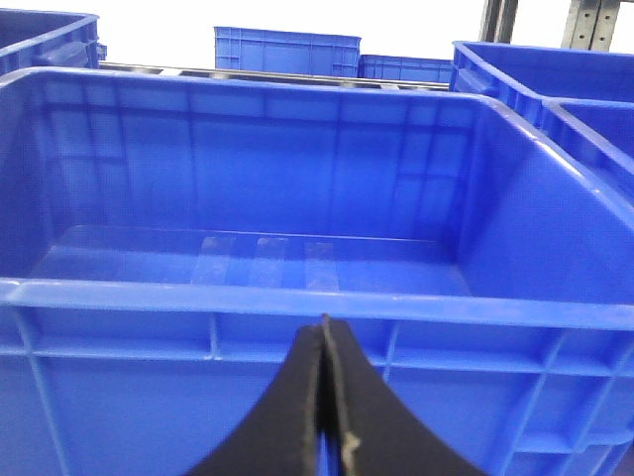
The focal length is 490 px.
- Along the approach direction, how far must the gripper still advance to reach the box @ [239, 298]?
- Approximately 58 millimetres
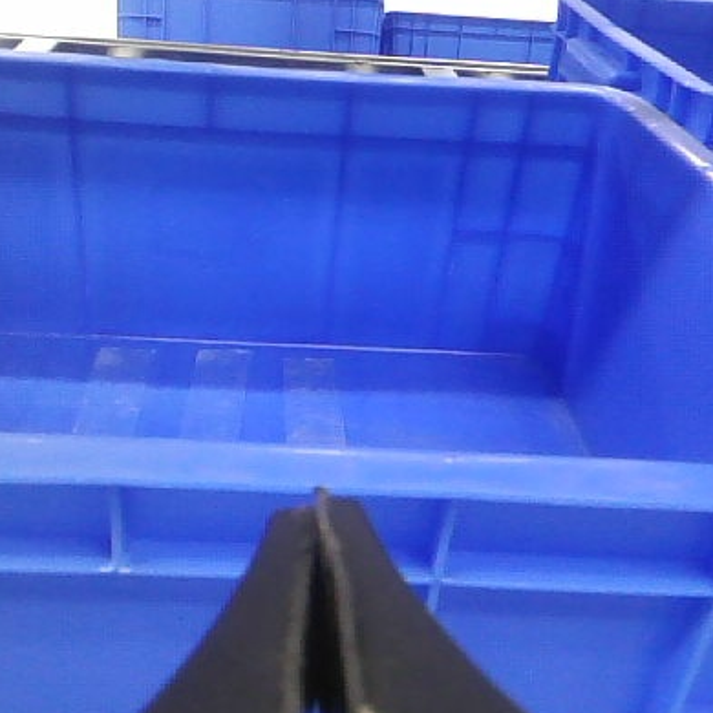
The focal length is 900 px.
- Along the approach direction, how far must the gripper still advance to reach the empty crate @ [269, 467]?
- Approximately 60 millimetres
